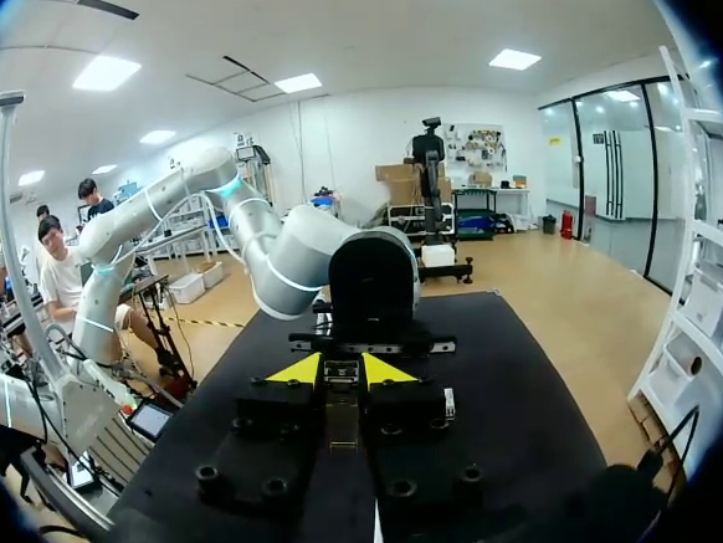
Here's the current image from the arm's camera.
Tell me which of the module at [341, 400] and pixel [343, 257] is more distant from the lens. Pixel [343, 257].
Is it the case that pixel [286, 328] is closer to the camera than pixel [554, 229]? Yep.
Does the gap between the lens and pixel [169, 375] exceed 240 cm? Nope.
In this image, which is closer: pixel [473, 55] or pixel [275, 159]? Pixel [473, 55].
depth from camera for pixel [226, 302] 239 cm.
